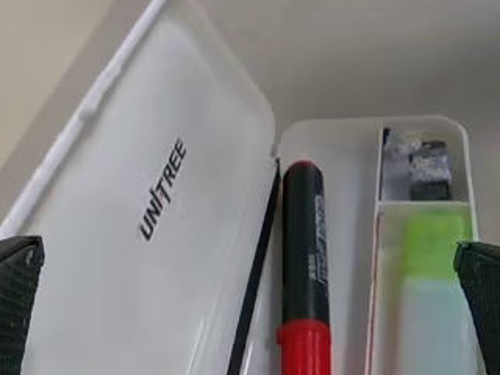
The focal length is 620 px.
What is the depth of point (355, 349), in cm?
22.3
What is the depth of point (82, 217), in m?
0.19
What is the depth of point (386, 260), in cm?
25.0
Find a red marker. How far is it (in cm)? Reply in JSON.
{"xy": [302, 336], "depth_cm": 21.7}
